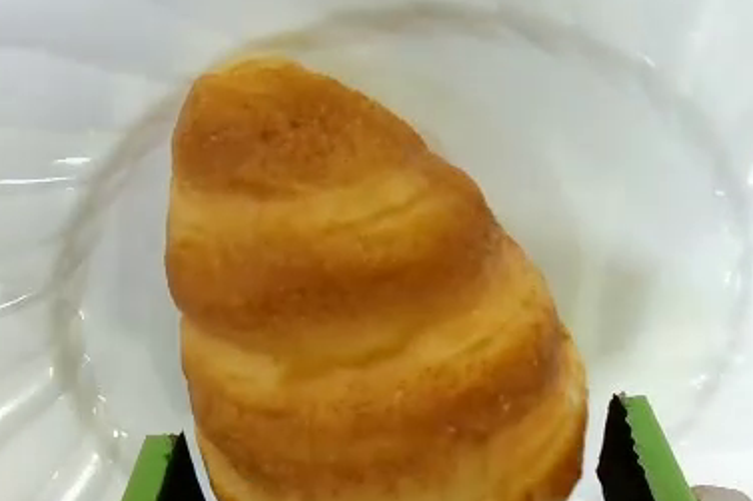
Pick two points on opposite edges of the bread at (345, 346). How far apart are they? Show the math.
Actual size ≈ 5.9 cm
Endpoints: (193, 397), (544, 280)
Apparent size = √((544 − 193)² + (397 − 280)²) = 370 px
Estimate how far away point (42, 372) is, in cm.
14.1
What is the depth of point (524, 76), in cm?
11.0
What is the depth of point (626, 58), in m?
0.108
